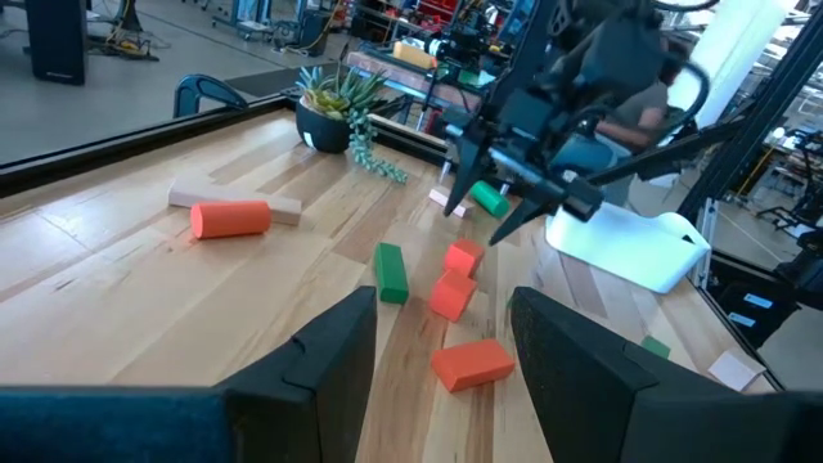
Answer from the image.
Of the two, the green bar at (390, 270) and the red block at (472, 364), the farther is the green bar.
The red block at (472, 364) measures 3.0 cm across.
